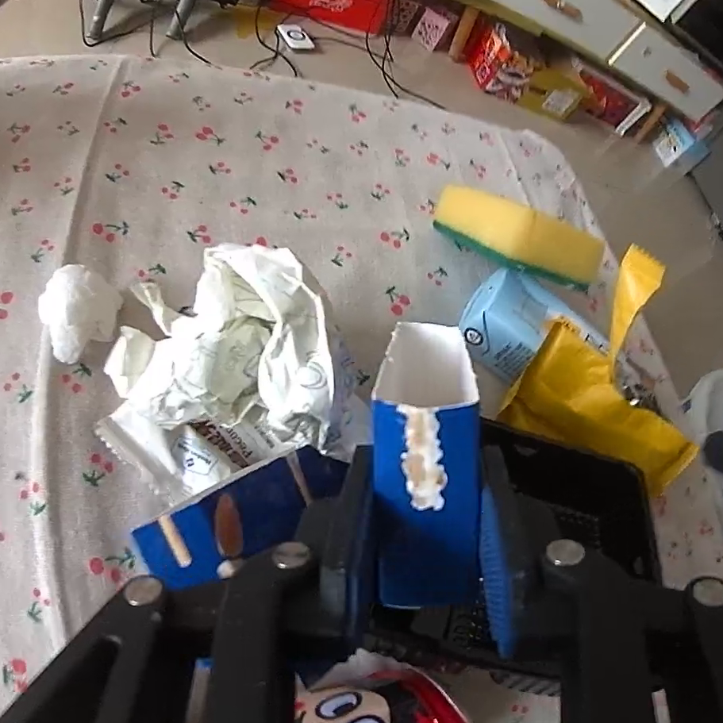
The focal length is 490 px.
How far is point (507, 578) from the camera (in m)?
0.072
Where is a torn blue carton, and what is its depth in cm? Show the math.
Position in the image: (444, 563)
Edges: (373, 465), (479, 465)
Apparent size = 479 - 373 = 106 px
Actual size ≈ 2.2 cm
Distance = focal length · actual size / apparent size = 490 · 2.2 / 106 = 10.2 cm
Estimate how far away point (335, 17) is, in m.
0.924
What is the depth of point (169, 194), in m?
0.218
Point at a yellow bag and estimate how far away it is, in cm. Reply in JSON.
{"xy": [567, 398], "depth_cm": 22.9}
